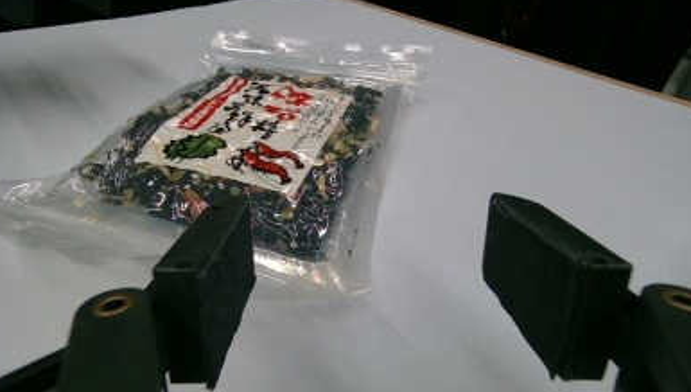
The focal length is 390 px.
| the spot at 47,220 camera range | 18.9 cm |
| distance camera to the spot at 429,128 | 28.5 cm |
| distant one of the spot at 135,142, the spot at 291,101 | The spot at 291,101 |
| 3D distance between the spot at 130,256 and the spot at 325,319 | 9.5 cm |
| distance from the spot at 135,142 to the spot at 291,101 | 10.4 cm |
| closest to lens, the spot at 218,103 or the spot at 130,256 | The spot at 130,256 |
